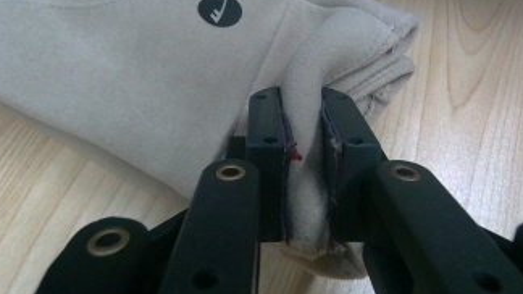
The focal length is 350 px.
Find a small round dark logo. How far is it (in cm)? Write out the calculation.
Location: (220, 12)
Opposite edges: (199, 11), (241, 11)
Size in pixels = 241 - 199 = 42 px
True size ~ 1.7 cm
Distance from the camera = focal length * true size / size in pixels = 350 * 1.7 / 42 = 14.2 cm
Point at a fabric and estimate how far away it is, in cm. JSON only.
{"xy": [120, 31], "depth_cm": 13.1}
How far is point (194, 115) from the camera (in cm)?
11.5
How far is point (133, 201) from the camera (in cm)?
11.5
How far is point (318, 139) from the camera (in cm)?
9.3
